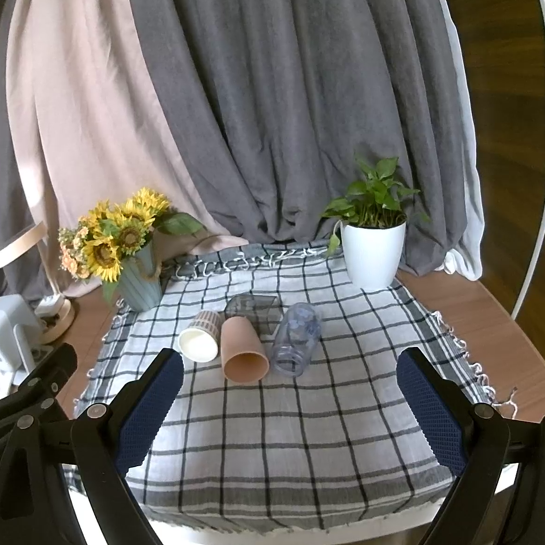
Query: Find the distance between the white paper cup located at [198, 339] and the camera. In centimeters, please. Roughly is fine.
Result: 47 cm
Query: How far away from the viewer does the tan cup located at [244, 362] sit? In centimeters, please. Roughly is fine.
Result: 46 cm
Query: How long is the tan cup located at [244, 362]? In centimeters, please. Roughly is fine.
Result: 12 cm
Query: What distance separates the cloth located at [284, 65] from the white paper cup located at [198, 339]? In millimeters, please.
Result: 551 mm
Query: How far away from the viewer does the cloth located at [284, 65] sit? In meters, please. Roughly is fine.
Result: 0.47 m
